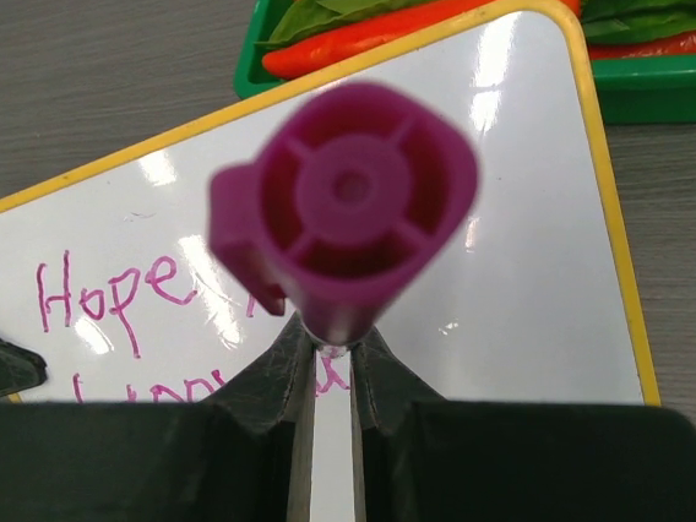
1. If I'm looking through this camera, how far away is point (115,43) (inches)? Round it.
It's about 18 in away.
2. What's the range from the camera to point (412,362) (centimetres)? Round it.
I'd say 20 cm.
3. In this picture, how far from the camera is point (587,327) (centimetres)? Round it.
19 cm or so.
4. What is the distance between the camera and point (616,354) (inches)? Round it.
Somewhere near 7 in.
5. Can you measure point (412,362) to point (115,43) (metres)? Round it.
0.43 m
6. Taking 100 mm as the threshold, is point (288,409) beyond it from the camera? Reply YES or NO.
NO
